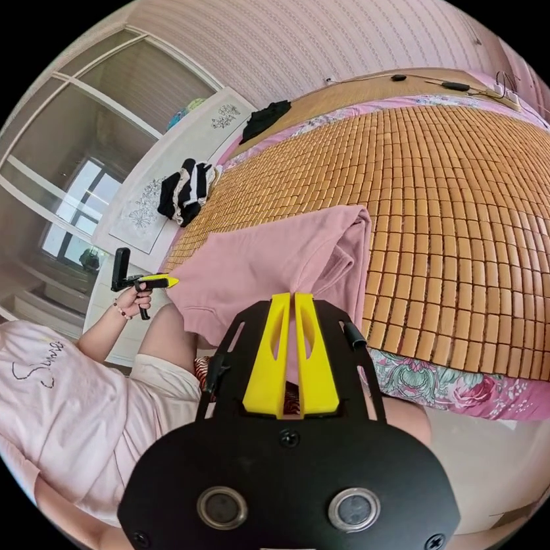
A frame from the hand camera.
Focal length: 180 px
[request] Give the depth of point 337,187 relative to the camera.
[a] 1.877 metres [b] 0.906 metres [c] 0.437 metres
[reply] [c] 0.437 metres
[request] Which has the lower depth value, point 332,387 or point 247,152?
[a] point 332,387 [b] point 247,152
[reply] [a] point 332,387
[request] Tell me which of point 135,340 and point 340,387 sits nearer to the lens.
[a] point 135,340 [b] point 340,387
[reply] [b] point 340,387
